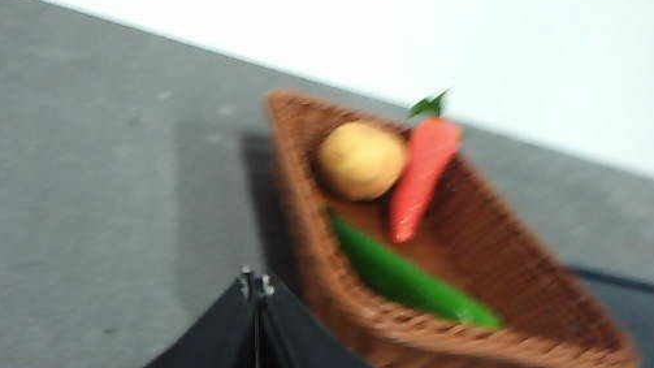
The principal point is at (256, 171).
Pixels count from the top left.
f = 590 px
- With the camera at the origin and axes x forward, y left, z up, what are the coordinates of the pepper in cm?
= [36.8, -9.1, -6.6]
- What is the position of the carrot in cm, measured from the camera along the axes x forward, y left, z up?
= [48.8, -13.7, -0.5]
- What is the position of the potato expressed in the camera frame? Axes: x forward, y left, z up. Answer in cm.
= [45.7, -8.0, 1.0]
